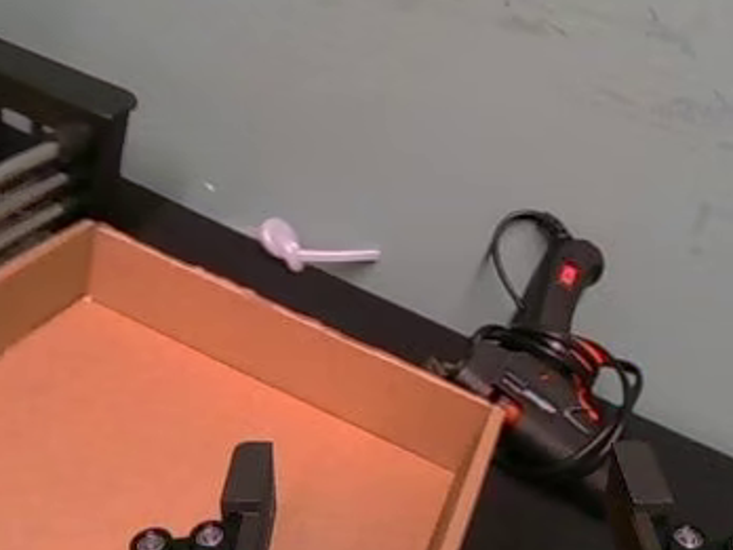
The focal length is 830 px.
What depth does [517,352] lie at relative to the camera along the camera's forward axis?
0.363 m

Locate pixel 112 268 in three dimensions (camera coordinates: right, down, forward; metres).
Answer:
(-0.114, -0.003, 0.380)

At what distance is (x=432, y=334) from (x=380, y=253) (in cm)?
5.4

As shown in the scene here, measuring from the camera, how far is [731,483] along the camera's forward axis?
0.396m

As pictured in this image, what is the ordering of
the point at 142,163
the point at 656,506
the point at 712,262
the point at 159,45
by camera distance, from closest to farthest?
the point at 656,506 → the point at 712,262 → the point at 159,45 → the point at 142,163

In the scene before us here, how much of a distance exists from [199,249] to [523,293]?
0.573 feet

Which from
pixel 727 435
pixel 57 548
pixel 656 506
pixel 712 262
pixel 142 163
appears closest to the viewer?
pixel 656 506

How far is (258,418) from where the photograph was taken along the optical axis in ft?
1.163

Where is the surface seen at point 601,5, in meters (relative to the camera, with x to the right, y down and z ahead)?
(0.105, -0.121, 0.359)

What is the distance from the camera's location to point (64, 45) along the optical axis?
48.5 cm

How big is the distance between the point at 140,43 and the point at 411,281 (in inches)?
7.96

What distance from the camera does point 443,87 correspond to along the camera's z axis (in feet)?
1.326

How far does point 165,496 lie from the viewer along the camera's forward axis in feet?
1.015

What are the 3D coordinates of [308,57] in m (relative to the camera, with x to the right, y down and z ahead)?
(-0.030, -0.113, 0.427)

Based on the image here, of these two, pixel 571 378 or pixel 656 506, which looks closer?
pixel 656 506

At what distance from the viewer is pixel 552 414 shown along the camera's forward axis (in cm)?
35.2

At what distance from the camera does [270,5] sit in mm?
423

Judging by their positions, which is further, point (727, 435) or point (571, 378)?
point (727, 435)

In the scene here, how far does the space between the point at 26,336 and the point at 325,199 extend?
6.67 inches

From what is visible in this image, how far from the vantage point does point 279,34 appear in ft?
1.403

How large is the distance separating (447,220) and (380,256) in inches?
1.85
